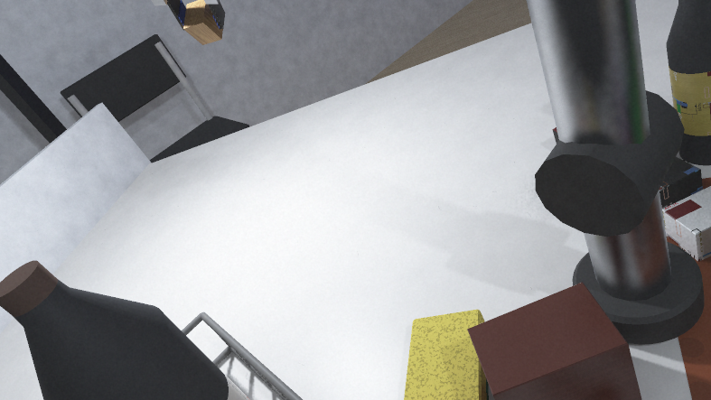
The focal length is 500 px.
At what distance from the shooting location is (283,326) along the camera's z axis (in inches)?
25.48

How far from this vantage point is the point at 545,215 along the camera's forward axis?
0.591 meters

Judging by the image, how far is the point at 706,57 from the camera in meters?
0.468

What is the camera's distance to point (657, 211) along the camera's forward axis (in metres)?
0.370

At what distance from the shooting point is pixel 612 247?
38.7 cm

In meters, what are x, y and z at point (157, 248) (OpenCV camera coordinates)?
(-0.394, 0.097, 1.001)

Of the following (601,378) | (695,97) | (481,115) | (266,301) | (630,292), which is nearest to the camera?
(601,378)

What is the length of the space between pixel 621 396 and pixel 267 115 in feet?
8.225

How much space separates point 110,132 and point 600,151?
1.362 metres

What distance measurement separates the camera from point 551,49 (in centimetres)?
30.8

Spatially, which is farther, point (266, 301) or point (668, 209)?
point (266, 301)

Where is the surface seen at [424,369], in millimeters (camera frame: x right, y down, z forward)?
(65, 160, 469)

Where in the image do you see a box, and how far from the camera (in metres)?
[558, 363], 0.348 metres

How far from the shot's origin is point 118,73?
1931mm

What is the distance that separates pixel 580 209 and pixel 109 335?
0.330 m

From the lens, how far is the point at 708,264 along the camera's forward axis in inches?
17.66

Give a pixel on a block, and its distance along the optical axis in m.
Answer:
(201, 23), 0.582 m

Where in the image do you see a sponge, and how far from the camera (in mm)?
(446, 369), 458 mm

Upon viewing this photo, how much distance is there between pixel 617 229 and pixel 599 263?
6.8 centimetres

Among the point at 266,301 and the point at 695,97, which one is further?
the point at 266,301
